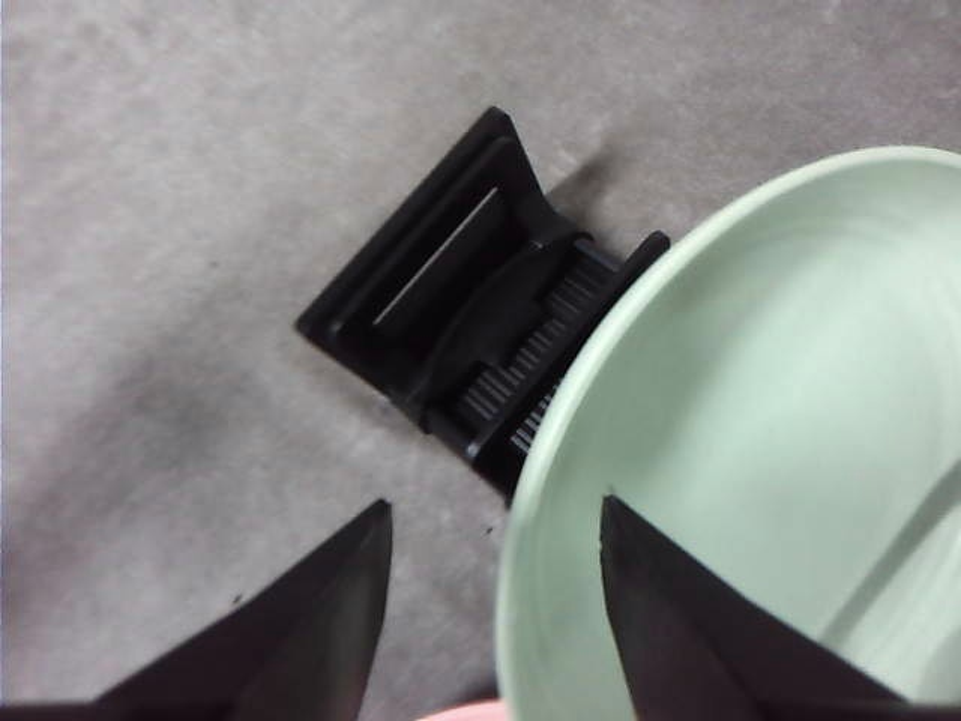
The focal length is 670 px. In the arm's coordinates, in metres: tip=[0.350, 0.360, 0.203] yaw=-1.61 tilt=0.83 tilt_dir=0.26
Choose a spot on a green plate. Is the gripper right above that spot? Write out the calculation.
Green plate: at (753, 376)
Spot straight below the gripper: (515, 531)
Offset right in the picture ≈ 0.052 m
Offset up in the picture ≈ 0.047 m
Picture right, in the arm's axes = (cos(yaw), sin(yaw)) = (cos(-1.61), sin(-1.61)) = (-0.039, -0.999)
Picture up, in the arm's axes = (-sin(yaw), cos(yaw)) = (0.999, -0.039)
Move = offset right × picture right + offset up × picture up = 0.052 × (-0.039, -0.999) + 0.047 × (0.999, -0.039) = (0.045, -0.054) m
Target = tip + move = (0.350, 0.360) + (0.045, -0.054) = (0.395, 0.306) m
Length of the move = √(0.045² + (-0.054)²) = 0.070 m
Lined up (within 0.02 m)? 0.070 ≥ 0.02, so no
